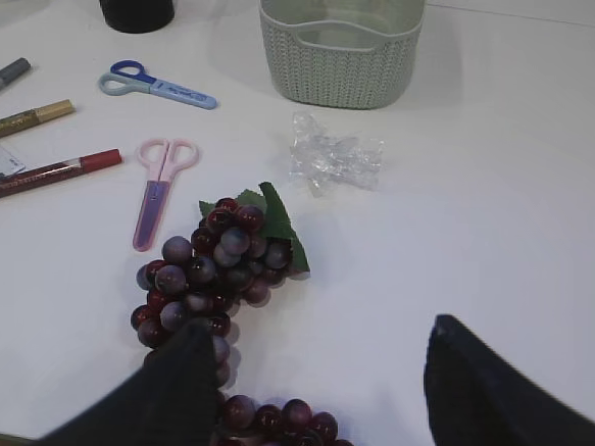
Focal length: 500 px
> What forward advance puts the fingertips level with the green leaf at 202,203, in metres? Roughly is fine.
0.29 metres
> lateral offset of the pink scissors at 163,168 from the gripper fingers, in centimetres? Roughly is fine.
Left: 13 centimetres
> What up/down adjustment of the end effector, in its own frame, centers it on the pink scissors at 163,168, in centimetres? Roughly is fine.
Down: 7 centimetres
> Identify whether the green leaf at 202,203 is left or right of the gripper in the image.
Left
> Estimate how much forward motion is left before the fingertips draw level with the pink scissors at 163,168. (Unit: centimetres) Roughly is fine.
33 centimetres
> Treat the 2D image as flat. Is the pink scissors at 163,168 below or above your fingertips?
Above
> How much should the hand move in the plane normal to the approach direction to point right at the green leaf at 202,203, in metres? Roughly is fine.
Left: 0.09 metres / down: 0.08 metres
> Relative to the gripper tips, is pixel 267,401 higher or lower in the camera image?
Lower
